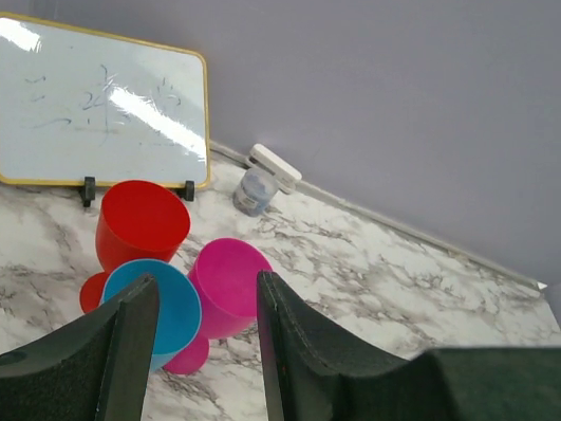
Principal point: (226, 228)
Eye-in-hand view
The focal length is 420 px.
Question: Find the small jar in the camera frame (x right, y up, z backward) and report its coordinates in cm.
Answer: (4.8, 6.2, -64.9)

